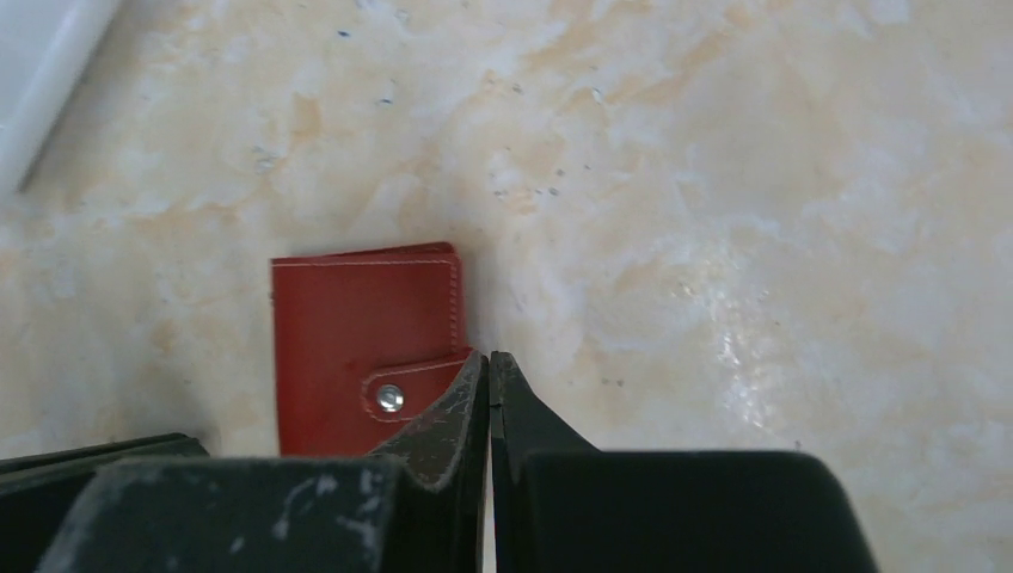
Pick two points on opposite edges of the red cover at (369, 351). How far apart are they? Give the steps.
Physical size ≈ 7.4 cm
Endpoints: (276, 361), (465, 342)
Size in the image = √((465 - 276)² + (361 - 342)²) = 190 px
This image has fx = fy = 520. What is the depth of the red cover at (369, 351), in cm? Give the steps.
Depth = focal length × physical size / size in the image = 520 × 7.4 / 190 = 20.3 cm
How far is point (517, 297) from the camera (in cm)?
19.9
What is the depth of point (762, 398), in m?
0.185
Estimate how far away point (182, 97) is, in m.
0.221
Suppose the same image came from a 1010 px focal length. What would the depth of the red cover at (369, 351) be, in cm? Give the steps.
Depth = focal length × physical size / size in the image = 1010 × 7.4 / 190 = 39.3 cm
